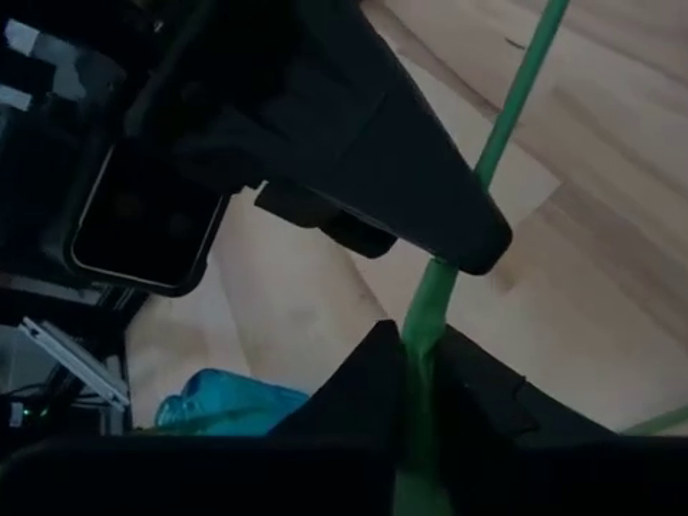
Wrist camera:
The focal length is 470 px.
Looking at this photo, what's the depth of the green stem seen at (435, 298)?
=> 9.1cm
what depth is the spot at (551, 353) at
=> 22.8cm
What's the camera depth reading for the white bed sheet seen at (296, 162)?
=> Not found
